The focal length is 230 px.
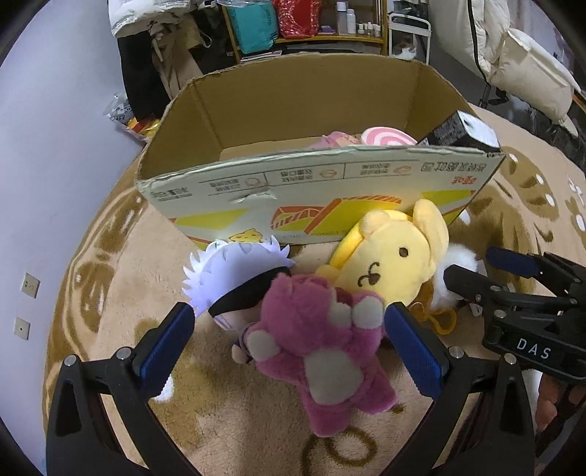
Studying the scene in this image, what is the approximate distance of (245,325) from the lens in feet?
0.462

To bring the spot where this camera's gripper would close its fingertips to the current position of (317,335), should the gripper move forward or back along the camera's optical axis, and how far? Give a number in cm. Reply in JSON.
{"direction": "back", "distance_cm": 2.4}

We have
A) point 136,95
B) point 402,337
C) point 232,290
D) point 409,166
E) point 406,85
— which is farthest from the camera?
point 136,95

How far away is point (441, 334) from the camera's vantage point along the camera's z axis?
0.144 m

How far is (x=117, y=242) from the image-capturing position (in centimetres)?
23.3

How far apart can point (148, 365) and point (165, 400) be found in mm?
140

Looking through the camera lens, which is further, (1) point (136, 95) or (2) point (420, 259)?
(1) point (136, 95)

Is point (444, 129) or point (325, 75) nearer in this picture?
point (444, 129)

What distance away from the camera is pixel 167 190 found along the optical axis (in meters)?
0.113

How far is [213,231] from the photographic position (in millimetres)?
166

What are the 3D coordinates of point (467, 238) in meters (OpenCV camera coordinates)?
(0.182, -0.001, 0.179)

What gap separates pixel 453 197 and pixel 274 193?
0.133 metres

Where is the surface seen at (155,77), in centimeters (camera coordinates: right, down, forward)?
(-58.5, -70.6, 66.0)

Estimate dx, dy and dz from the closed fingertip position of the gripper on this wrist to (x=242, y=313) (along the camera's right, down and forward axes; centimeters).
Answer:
(-3.1, 1.3, 0.9)

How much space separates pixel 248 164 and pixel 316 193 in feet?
0.149

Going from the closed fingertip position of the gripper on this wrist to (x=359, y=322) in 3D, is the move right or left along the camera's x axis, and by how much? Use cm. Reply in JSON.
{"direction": "right", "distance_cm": 3.7}

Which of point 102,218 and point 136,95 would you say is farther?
point 136,95

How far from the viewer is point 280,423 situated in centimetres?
12.8

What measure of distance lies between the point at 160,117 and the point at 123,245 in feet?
3.043

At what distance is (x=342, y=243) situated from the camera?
0.152m

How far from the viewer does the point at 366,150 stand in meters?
0.097

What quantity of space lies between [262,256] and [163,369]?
0.102 metres

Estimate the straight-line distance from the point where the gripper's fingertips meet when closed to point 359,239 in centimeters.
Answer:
6.0

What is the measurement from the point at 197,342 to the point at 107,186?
1.153 metres

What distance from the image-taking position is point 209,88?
0.181 m

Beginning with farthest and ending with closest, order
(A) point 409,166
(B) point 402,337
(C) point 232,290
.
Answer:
(C) point 232,290
(A) point 409,166
(B) point 402,337

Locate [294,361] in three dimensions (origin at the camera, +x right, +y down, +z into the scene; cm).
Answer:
(0.2, 6.6, 10.9)
